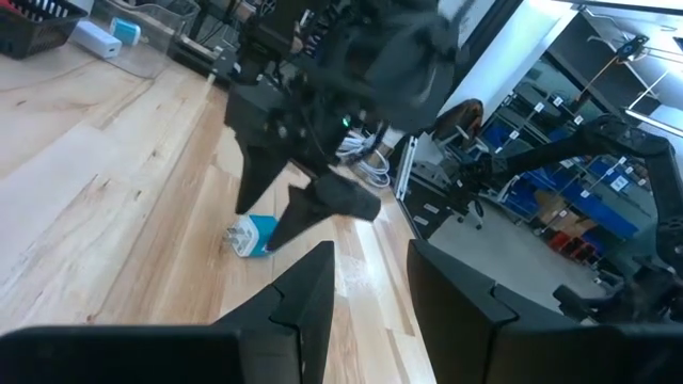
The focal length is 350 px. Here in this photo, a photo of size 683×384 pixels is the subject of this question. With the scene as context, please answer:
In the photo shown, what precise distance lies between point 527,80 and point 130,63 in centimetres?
514.5

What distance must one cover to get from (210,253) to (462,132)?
15.009 ft

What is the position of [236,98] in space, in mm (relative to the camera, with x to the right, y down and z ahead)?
(-83, -75, 266)

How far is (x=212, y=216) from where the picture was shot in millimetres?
356

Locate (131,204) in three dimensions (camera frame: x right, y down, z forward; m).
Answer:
(-0.189, 0.008, 0.305)

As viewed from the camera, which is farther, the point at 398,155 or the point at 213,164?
the point at 398,155

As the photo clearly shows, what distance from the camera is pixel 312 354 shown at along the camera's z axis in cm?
7.0

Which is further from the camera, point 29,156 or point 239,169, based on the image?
point 239,169

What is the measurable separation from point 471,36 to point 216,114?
1.686 feet

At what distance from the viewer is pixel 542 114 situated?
15.255ft

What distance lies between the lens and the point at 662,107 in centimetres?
435.6

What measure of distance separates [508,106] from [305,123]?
16.701 feet

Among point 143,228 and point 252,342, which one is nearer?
point 252,342

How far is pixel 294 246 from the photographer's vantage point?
39.3cm

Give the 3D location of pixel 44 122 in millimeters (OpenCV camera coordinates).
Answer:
(-281, -69, 321)

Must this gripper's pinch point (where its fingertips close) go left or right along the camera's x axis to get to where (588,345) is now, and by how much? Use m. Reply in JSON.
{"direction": "right", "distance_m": 0.017}

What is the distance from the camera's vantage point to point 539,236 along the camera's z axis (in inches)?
208.82

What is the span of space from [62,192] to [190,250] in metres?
0.108

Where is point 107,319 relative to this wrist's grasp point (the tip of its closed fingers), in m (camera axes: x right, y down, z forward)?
(-0.162, 0.061, 0.110)

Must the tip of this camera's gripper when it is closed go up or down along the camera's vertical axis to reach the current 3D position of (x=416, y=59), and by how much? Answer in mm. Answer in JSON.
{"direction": "up", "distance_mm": 110}

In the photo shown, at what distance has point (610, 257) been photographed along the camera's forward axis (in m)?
4.952

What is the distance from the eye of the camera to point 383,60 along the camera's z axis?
0.740ft

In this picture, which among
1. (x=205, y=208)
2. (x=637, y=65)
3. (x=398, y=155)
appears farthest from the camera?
(x=637, y=65)

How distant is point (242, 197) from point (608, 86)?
5720 millimetres

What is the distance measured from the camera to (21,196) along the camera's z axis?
0.251 metres

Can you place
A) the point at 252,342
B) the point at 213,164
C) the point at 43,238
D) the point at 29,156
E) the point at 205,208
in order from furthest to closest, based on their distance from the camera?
the point at 213,164 → the point at 205,208 → the point at 29,156 → the point at 43,238 → the point at 252,342

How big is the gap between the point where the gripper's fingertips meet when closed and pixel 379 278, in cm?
34.7
